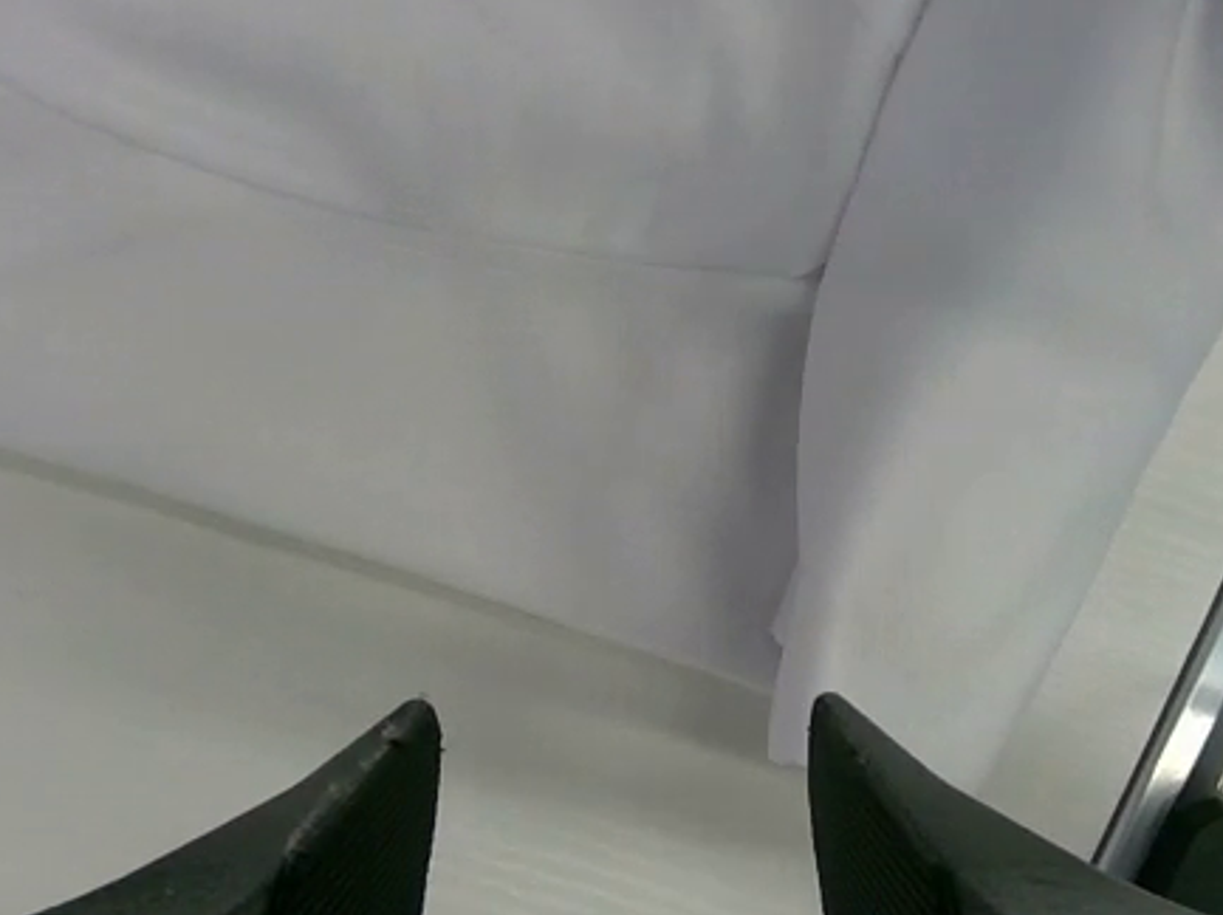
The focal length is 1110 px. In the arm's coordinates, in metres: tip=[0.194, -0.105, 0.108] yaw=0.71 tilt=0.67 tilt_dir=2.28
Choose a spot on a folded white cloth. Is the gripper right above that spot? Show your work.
Folded white cloth: at (416, 272)
Spot straight below the gripper: (617, 570)
Gap right in the picture ≈ -0.042 m
Gap up in the picture ≈ 0.065 m
Picture right, in the arm's axes = (cos(yaw), sin(yaw)) = (cos(0.71), sin(0.71)) = (0.758, 0.652)
Picture up, in the arm's axes = (-sin(yaw), cos(yaw)) = (-0.652, 0.758)
Move = gap right × picture right + gap up × picture up = -0.042 × (0.758, 0.652) + 0.065 × (-0.652, 0.758) = (-0.074, 0.022) m
Target = tip + move = (0.194, -0.105) + (-0.074, 0.022) = (0.120, -0.083) m
Distance to move = √((-0.074)² + 0.022²) = 0.077 m
Lined up (within 0.02 m)? 0.077 ≥ 0.02, so no
